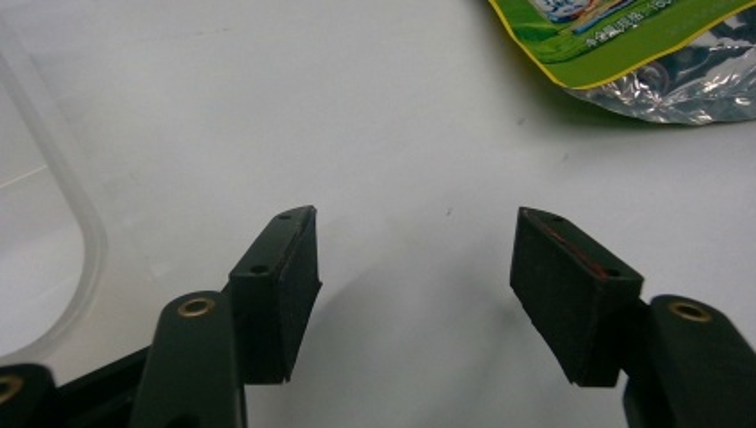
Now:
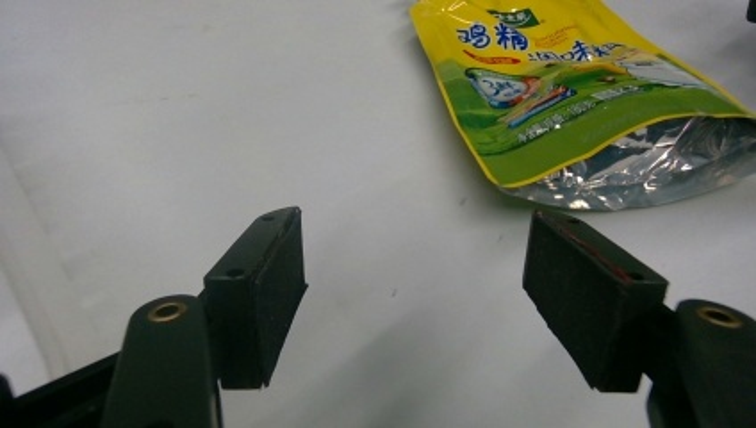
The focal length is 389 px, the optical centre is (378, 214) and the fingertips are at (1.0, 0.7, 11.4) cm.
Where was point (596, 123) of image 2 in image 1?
[686, 14]
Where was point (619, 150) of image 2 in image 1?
[709, 53]
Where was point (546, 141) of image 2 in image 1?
[622, 41]
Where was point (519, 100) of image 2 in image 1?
[582, 13]
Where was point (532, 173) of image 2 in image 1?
[606, 75]
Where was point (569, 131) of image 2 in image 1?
[651, 27]
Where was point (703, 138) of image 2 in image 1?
out of view
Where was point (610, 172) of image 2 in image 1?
[694, 84]
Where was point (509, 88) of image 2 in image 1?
[568, 5]
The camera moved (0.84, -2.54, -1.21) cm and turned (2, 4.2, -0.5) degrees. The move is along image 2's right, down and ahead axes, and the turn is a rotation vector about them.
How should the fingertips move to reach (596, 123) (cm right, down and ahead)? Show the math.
Same point in image 1: (686, 14)
Lens distortion: small
With the camera's turn undone = (686, 14) rotated by (-2, -4.2, 0.5) degrees = (639, 43)
Parallax in y = 43 - 123 = -80 px
Pixels from centre = 43 - 214 = -171 px
Depth = (focal length * move down - pixels from centre * move ahead) / parallax = (389 * (-2.54) - (-171) * (-1.21)) / (-80) = (-988.06 - 206.91) / (-80) = -1194.97 / (-80) = 14.9 cm
Right of the camera = (x - centre x) * depth / focal length = (596 - 378) * 14.9 / 389 = 8.4 cm
Down from the camera = (y - centre y) * depth / focal length = (123 - 214) * 14.9 / 389 = -3.5 cm
From the fingertips = (right, down, depth) - fingertips = (8.4, -3.5, 14.9) - (1.0, 0.7, 11.4) = (7.4, -4.2, 3.5) cm
If I closed now, would that point be between the fingertips? no
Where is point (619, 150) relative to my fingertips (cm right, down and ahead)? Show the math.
Same point in image 1: (709, 53)
Lens distortion: small
With the camera's turn undone = (709, 53) rotated by (-2, -4.2, 0.5) degrees = (660, 80)
Parallax in y = 80 - 150 = -70 px
Pixels from centre = 80 - 214 = -134 px
Depth = (focal length * move down - pixels from centre * move ahead) / parallax = (389 * (-2.54) - (-134) * (-1.21)) / (-70) = (-988.06 - 162.14) / (-70) = -1150.2 / (-70) = 16.4 cm
Right of the camera = (x - centre x) * depth / focal length = (619 - 378) * 16.4 / 389 = 10.2 cm
Down from the camera = (y - centre y) * depth / focal length = (150 - 214) * 16.4 / 389 = -2.7 cm
From the fingertips = (right, down, depth) - fingertips = (10.2, -2.7, 16.4) - (1.0, 0.7, 11.4) = (9.2, -3.4, 5.0) cm
If I closed now, would that point be between the fingertips? no
